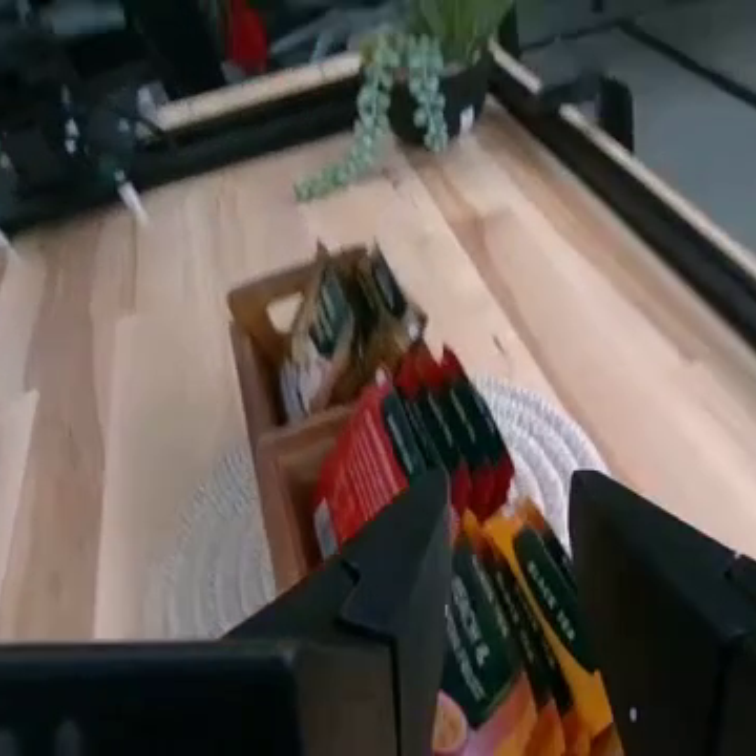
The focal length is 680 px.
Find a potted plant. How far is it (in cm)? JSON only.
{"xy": [427, 64], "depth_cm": 47.2}
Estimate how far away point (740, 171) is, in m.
1.967
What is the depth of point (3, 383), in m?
0.406
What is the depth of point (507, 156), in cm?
50.4
